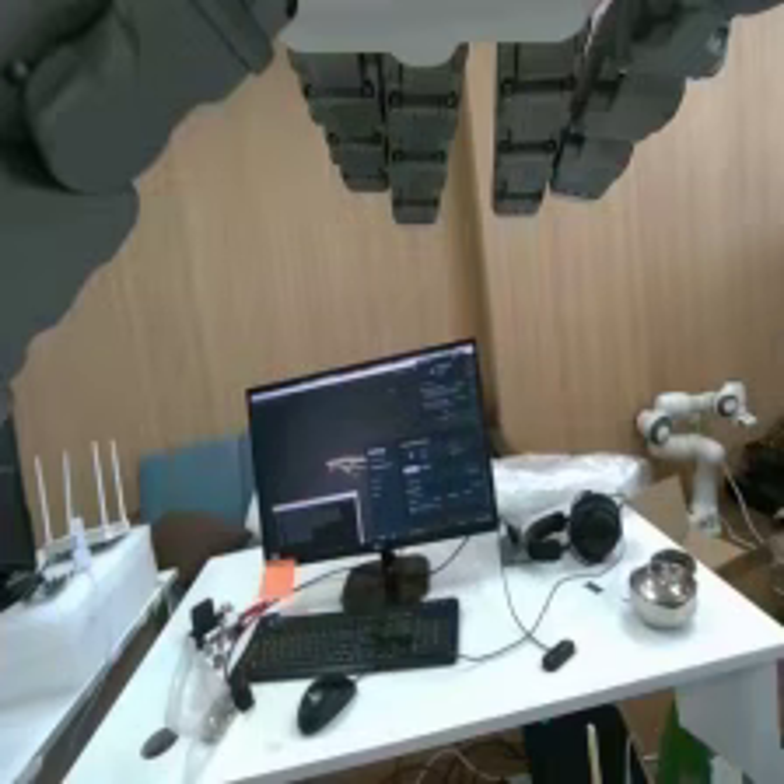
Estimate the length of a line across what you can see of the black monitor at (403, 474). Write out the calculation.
Actual size ≈ 52.1 cm
Edge pixels: (261, 492), (487, 465)
Size in the image = √((487 − 261)² + (492 − 465)²) = 228 px
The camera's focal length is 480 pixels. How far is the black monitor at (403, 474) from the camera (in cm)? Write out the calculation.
Depth = focal length × actual size / size in the image = 480 × 52.1 / 228 = 109.7 cm
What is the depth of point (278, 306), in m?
2.76
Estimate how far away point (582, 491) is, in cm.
112.5
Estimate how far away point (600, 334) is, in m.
2.65
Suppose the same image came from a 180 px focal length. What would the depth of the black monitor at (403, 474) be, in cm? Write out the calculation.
Depth = focal length × actual size / size in the image = 180 × 52.1 / 228 = 41.1 cm
